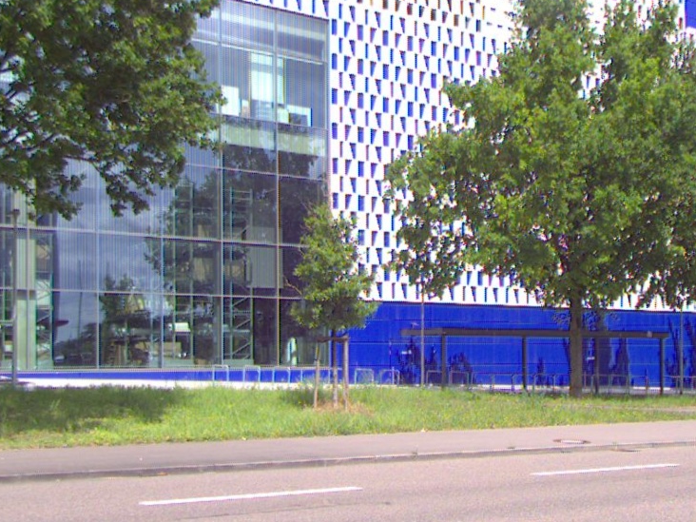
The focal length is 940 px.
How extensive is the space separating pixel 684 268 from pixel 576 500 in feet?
94.0

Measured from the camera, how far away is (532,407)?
941 inches

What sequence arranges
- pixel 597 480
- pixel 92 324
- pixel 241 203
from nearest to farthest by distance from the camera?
pixel 597 480, pixel 92 324, pixel 241 203

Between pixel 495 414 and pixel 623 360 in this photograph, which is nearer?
pixel 495 414

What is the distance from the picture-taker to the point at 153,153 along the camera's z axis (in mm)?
20676

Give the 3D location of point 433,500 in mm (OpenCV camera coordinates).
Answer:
(905, 2455, 9811)

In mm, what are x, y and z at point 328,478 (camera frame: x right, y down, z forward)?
(-253, 2748, 12118)

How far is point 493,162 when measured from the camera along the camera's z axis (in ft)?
115

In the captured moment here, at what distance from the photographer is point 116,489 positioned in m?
11.2

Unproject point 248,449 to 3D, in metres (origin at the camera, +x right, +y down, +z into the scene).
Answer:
(-1.69, 3.09, 15.74)

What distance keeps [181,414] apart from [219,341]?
64.5 feet

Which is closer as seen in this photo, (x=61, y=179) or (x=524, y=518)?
(x=524, y=518)

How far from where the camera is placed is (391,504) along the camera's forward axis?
9.56 m

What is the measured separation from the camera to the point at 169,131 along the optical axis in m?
18.4

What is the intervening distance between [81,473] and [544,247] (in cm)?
2073

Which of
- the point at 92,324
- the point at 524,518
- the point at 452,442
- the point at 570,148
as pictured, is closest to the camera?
the point at 524,518

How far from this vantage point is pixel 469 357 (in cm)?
4656

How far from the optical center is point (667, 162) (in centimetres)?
2972

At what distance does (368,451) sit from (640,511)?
7632 millimetres

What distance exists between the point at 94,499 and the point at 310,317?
1294 cm

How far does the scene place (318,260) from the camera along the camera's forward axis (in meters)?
22.7

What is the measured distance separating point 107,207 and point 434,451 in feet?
26.9

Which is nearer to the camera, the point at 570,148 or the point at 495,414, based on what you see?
the point at 495,414
